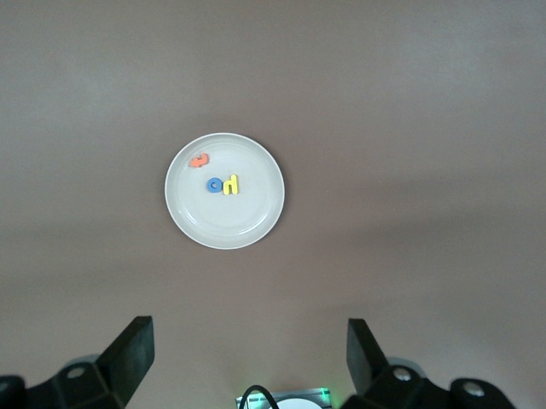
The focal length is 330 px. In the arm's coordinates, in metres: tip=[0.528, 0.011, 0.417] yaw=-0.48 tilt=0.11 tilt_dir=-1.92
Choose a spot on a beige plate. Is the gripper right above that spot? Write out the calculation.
Beige plate: at (223, 223)
Spot straight below the gripper: (262, 187)
Error right in the picture ≈ -0.071 m
Error up in the picture ≈ -0.064 m
Picture right, in the arm's axes = (cos(yaw), sin(yaw)) = (cos(-0.48), sin(-0.48)) = (0.887, -0.462)
Picture up, in the arm's axes = (-sin(yaw), cos(yaw)) = (0.462, 0.887)
Move = error right * picture right + error up * picture up = -0.071 * (0.887, -0.462) + (-0.064) * (0.462, 0.887) = (-0.093, -0.024) m
New position = tip + move = (0.528, 0.011) + (-0.093, -0.024) = (0.435, -0.013) m
Distance to move = sqrt((-0.093)^2 + (-0.024)^2) = 0.096 m
Lined up (within 0.02 m)? 0.096 >= 0.02, so no
